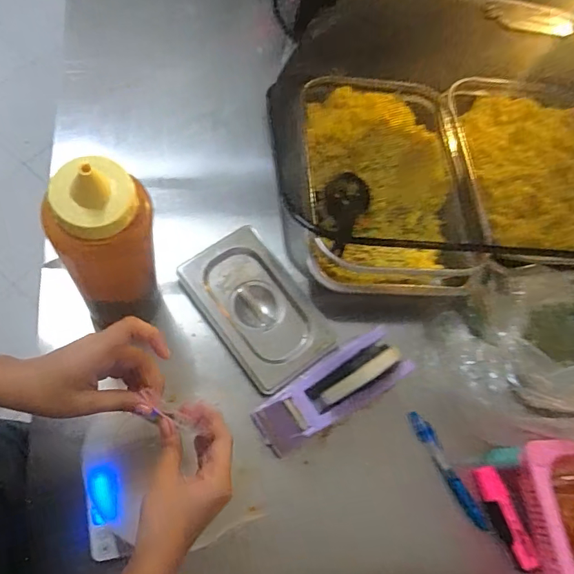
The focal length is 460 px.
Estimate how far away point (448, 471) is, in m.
0.486
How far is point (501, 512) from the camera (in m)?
0.462
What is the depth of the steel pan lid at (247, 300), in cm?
51.5
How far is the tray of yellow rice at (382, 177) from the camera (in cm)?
55.5
